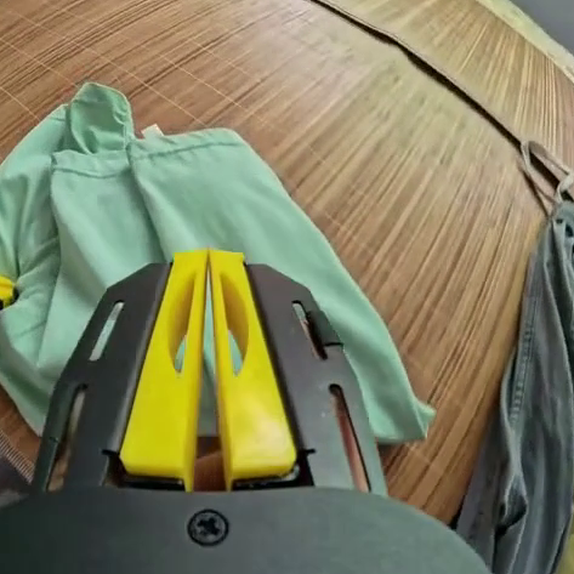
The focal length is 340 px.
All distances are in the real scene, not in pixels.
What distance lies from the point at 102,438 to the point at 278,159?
35.1 cm

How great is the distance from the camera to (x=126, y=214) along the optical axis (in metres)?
0.26

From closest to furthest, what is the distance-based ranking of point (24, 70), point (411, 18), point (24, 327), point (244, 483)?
1. point (244, 483)
2. point (24, 327)
3. point (24, 70)
4. point (411, 18)

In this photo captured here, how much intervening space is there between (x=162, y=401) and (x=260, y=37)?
0.53 m

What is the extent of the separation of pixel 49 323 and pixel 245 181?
20.5 cm

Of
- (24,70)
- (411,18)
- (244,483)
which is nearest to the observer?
(244,483)

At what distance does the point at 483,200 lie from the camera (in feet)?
1.44

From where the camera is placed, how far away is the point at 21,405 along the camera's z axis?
0.22 m

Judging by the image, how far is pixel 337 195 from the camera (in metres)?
0.37

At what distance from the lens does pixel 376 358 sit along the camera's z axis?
27.6cm

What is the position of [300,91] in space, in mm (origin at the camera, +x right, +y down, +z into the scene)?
(26, -254, 402)

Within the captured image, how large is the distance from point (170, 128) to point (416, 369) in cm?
37.5

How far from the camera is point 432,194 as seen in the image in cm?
41.0

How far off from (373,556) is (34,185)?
1.129 feet

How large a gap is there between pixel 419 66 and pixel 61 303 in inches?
24.78

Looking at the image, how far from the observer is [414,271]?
37.1 cm

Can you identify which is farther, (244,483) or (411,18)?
(411,18)

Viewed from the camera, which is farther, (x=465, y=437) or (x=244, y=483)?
(x=465, y=437)

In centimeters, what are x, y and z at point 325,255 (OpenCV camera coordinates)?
(3.4, -2.7, 29.4)

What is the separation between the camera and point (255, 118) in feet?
1.22

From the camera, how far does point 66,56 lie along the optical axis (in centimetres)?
33.3

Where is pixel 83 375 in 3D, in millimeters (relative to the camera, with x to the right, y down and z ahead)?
(-47, 22, 68)

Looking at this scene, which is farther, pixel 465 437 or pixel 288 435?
pixel 465 437
